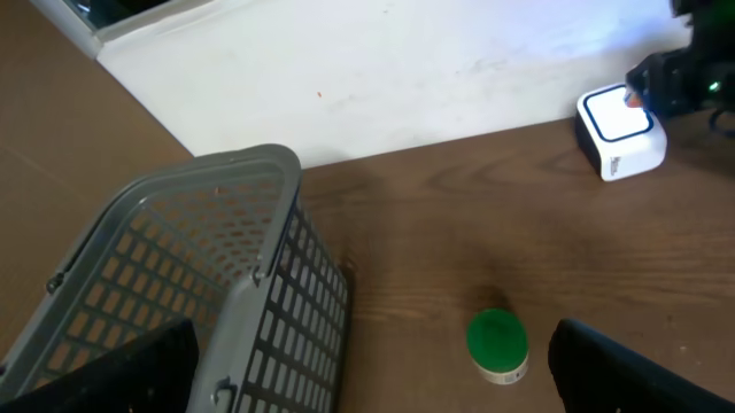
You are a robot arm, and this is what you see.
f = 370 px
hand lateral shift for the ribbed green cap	right 14 centimetres
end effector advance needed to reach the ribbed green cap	24 centimetres
